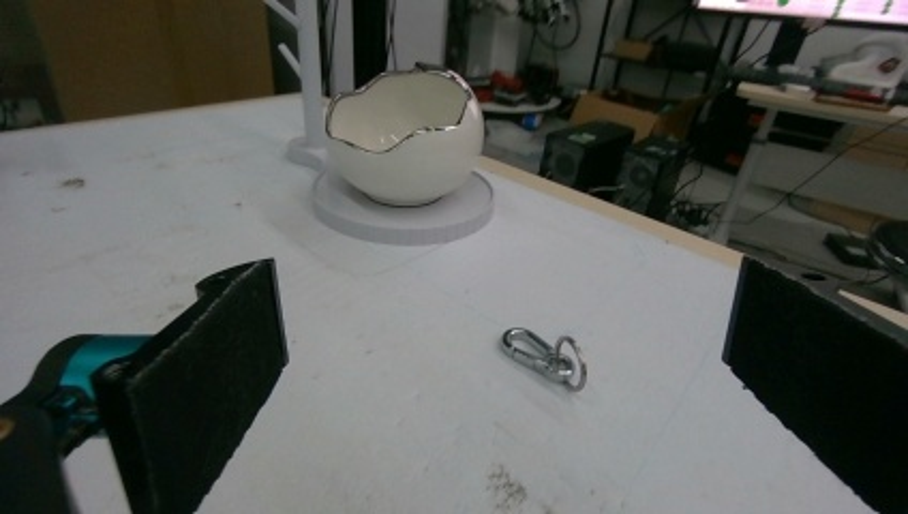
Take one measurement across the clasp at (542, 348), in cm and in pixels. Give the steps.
Real span ≈ 5.1 cm
Edge pixels: (508, 330), (585, 372)
Span in the image = √((585 - 508)² + (372 - 330)²) = 88 px
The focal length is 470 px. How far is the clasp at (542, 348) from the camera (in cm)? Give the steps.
Distance = focal length · real span / span in the image = 470 · 5.1 / 88 = 27.2 cm
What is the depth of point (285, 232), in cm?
37.6
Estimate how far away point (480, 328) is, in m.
0.29
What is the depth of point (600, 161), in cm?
174.1
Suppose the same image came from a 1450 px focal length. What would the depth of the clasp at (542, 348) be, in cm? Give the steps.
Distance = focal length · real span / span in the image = 1450 · 5.1 / 88 = 84.0 cm
